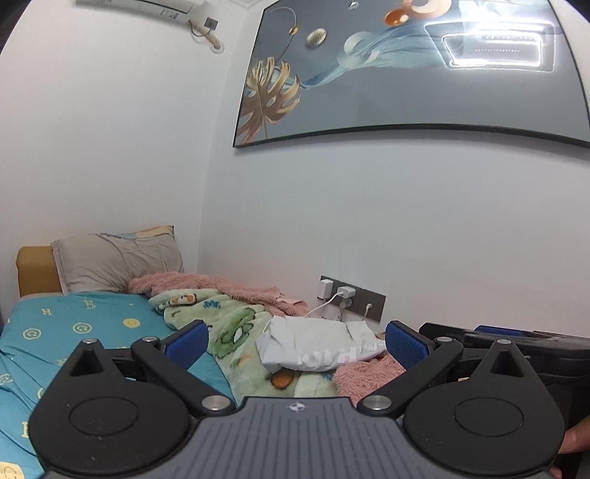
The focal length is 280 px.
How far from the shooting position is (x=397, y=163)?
773 mm

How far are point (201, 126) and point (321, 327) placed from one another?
56.43 inches

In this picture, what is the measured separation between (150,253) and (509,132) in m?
1.531

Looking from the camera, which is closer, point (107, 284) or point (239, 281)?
point (107, 284)

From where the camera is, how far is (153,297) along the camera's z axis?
3.154 ft

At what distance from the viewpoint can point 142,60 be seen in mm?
1078

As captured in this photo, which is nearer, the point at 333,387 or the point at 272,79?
the point at 333,387

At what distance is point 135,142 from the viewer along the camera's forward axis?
122.3cm

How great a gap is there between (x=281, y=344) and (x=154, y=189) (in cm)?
125.6

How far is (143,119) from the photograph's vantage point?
1.215 m

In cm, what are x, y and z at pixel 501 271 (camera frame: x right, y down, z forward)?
(52.4, 3.4, 56.9)

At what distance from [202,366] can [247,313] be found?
0.220 m

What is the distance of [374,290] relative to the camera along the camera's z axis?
83.5 centimetres

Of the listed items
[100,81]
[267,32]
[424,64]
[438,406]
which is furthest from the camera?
[267,32]

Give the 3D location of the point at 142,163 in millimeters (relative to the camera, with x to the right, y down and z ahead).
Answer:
(-856, -524, 1280)

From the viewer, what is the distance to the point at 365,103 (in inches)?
31.64

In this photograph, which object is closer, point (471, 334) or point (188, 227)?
point (471, 334)

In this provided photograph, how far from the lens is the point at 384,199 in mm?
809

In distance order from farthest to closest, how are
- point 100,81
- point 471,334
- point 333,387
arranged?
point 100,81
point 333,387
point 471,334

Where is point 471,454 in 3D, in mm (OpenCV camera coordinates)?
(35, 40, 37)

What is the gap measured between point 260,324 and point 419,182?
2.017 ft

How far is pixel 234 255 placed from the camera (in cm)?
136.5

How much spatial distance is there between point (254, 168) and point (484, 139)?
98.3cm
